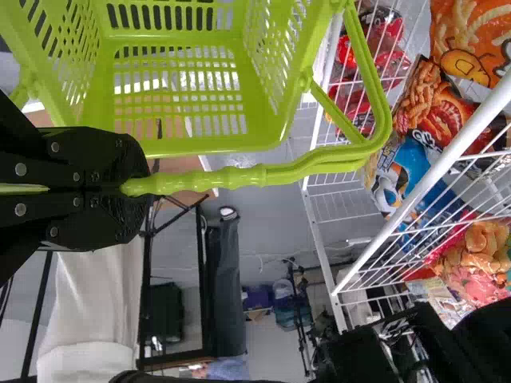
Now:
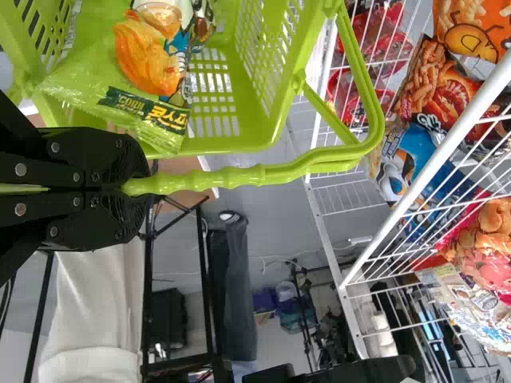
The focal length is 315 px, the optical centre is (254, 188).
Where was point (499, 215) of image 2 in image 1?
[484, 236]
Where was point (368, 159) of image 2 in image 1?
[364, 171]
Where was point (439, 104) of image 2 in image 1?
[433, 123]
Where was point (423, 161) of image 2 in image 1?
[417, 176]
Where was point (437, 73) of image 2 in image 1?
[433, 93]
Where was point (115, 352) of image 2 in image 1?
[112, 347]
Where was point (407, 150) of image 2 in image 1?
[402, 164]
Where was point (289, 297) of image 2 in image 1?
[285, 294]
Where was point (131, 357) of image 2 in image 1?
[127, 351]
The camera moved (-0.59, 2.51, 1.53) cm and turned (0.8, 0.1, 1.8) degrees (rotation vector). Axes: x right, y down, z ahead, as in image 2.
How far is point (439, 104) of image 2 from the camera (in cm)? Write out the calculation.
In image 1: (433, 123)
Lens distortion: small
With the camera's turn undone = (433, 123) rotated by (-0.8, -0.1, -1.8) degrees = (430, 122)
Parallax in y = 122 - 104 = 18 px
Pixels from centre = 122 - 188 = -66 px
Depth = (focal length * move down - pixels from centre * move ahead) / parallax = (315 * 2.51 - (-66) * 1.53) / 18 = (790.65 - (-100.98)) / 18 = 891.63 / 18 = 49.5 cm
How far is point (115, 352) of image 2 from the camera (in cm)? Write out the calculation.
In image 1: (112, 347)
Lens distortion: small
With the camera's turn undone = (112, 347) rotated by (-0.8, -0.1, -1.8) degrees = (115, 357)
Parallax in y = 357 - 352 = 5 px, too small to triangulate
Estimated depth: about 106.7 cm
